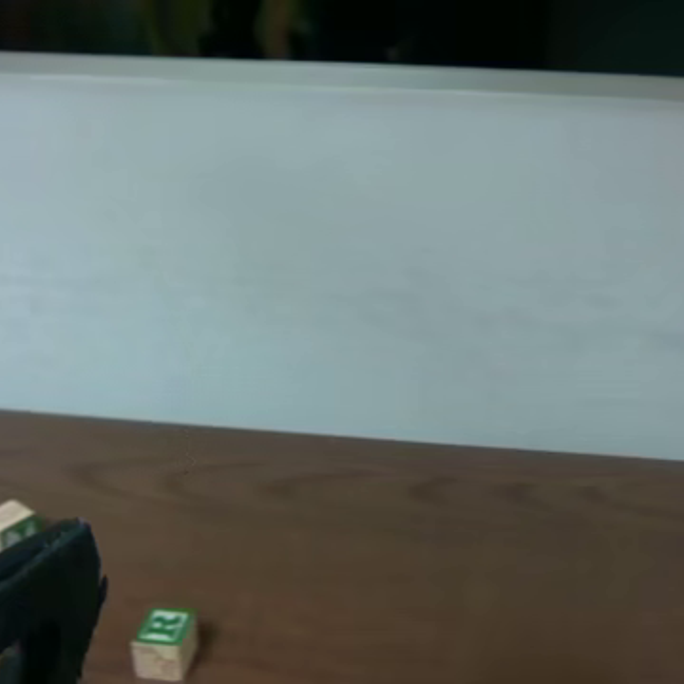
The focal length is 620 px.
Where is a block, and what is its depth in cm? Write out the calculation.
Location: (164, 643)
Endpoints: (132, 642), (196, 647)
Span in pixels = √((196 − 132)² + (647 − 642)²) = 64 px
True span ≈ 4.0 cm
Distance = focal length × true span / span in pixels = 620 × 4.0 / 64 = 38.8 cm
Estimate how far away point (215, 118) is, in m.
0.594
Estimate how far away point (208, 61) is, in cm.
59.2
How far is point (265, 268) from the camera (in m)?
0.644
